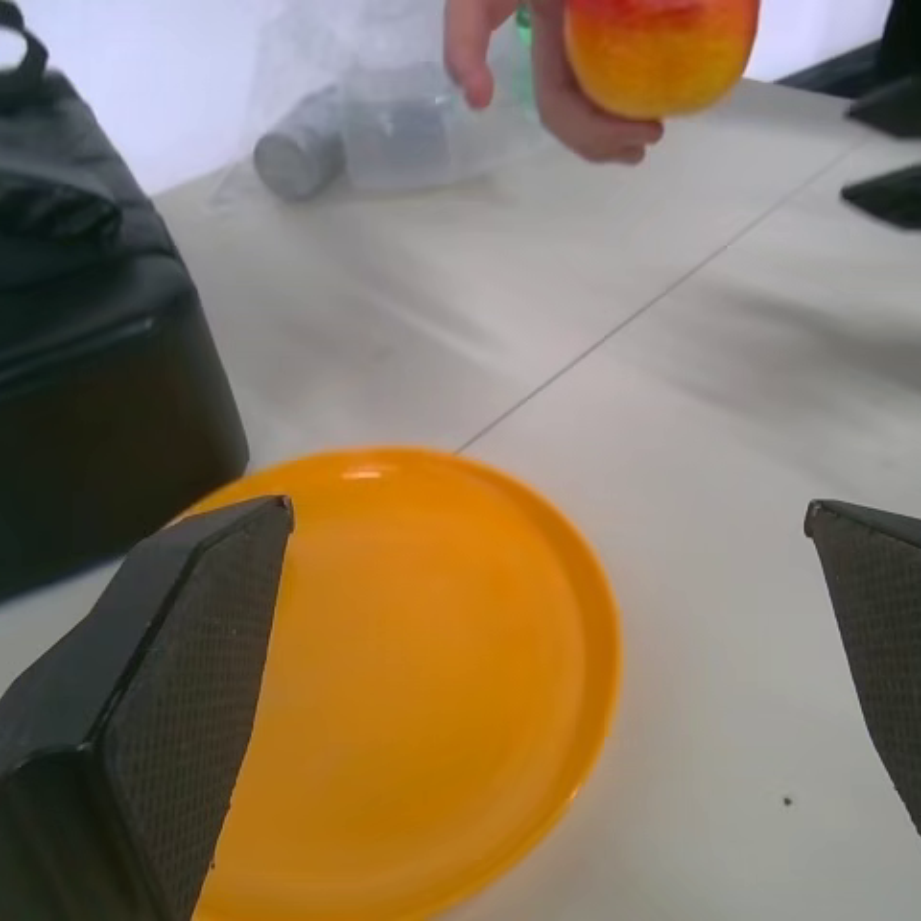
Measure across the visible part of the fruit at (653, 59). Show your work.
Actual span ~ 6.0 cm
Edge pixels: (570, 59), (747, 59)
Span in pixels = 747 - 570 = 177 px
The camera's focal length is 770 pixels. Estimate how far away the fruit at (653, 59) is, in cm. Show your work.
Depth = focal length * actual span / span in pixels = 770 * 6.0 / 177 = 26.1 cm
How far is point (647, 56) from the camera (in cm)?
25.2
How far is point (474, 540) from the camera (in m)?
0.322
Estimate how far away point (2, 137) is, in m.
0.421
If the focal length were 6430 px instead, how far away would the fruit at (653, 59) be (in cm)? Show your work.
Depth = focal length * actual span / span in pixels = 6430 * 6.0 / 177 = 218.0 cm
